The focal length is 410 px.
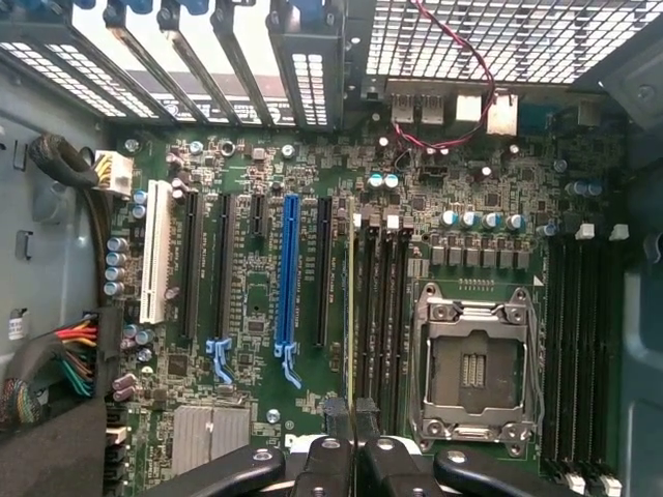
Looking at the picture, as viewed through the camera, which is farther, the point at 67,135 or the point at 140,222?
the point at 140,222

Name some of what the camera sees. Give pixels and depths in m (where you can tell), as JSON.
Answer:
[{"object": "CPU socket", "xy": [474, 363], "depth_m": 0.249}, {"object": "motherboard", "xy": [249, 311], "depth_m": 0.256}, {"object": "ram", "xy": [352, 311]}]

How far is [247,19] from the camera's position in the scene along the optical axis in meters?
0.152

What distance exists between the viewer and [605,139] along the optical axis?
10.08 inches

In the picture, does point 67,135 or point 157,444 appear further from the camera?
point 157,444

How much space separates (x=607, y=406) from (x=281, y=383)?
0.201 m

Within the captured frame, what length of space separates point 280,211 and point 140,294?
0.103 metres

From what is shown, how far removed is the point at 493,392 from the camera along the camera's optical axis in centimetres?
24.9

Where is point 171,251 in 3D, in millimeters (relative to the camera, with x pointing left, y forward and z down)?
(101, 257, -1)

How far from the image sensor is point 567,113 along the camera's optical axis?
0.245 metres

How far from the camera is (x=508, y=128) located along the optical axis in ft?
0.746

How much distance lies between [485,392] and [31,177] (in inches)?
10.94

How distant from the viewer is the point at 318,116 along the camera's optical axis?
9.14 inches

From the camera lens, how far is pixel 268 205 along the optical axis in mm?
258

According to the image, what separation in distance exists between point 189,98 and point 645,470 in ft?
1.081

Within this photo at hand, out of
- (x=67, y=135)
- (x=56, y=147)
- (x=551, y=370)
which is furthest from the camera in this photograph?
(x=551, y=370)

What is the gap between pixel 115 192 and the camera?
0.799 ft

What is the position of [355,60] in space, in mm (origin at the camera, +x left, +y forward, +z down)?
(-13, 206, -98)
